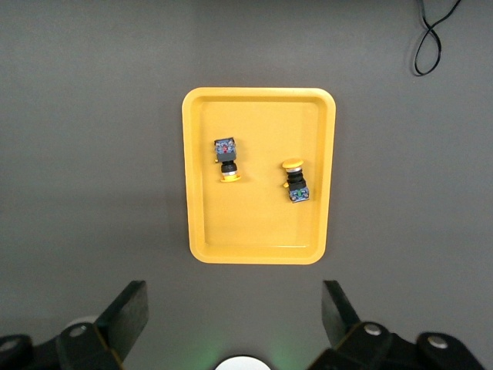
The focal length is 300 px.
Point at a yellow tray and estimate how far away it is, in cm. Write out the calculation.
Pixel: (243, 221)
Endpoints: (258, 88), (258, 263)
Size in the image = 263 − 88 = 175 px
Real size ≈ 33.1 cm
Depth = focal length × real size / size in the image = 300 × 33.1 / 175 = 56.7 cm
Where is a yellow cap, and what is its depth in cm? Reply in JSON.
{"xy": [291, 163], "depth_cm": 53.2}
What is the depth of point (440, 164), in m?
0.55
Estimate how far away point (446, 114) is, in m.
0.53
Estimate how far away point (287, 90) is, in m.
0.51
